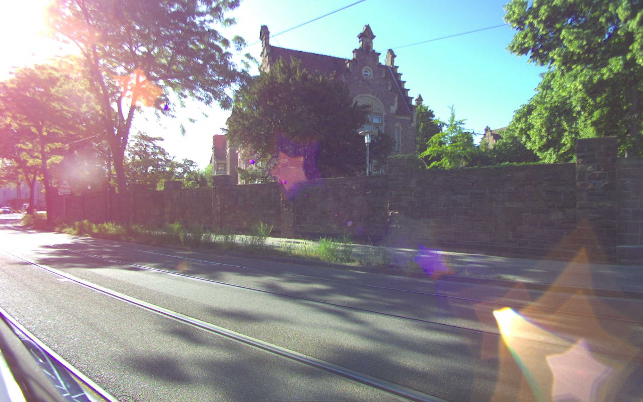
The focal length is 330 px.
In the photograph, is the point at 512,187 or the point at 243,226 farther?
the point at 243,226

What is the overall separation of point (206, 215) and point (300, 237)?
6389mm

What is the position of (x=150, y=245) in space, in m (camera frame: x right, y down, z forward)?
(-6.41, 1.70, 12.93)

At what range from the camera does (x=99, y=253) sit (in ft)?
37.5

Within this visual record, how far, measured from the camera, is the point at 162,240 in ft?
43.5

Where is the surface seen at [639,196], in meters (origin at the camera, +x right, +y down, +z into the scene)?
(6.95, -0.07, 7.20)

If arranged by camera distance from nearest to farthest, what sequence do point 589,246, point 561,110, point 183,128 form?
point 589,246
point 561,110
point 183,128

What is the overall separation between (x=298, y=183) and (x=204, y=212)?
6.48m

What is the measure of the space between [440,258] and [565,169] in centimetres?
355

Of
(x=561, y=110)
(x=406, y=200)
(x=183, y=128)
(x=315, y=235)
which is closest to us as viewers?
(x=406, y=200)

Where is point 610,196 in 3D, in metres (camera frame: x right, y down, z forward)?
(6.44, -0.07, 7.32)

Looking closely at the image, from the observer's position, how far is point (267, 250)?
10217mm

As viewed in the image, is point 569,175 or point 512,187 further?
point 512,187

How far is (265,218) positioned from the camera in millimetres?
14288

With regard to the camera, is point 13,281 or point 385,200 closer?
point 13,281

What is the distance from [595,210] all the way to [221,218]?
13964 millimetres

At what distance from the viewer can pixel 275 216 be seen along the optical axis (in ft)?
45.8

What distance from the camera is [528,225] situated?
27.4 feet

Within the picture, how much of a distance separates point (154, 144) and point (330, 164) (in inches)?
1357

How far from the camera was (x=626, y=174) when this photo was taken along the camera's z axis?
23.8 ft

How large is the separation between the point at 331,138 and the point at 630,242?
472 inches

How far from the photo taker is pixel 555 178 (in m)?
8.01

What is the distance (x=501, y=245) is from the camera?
8.69 m
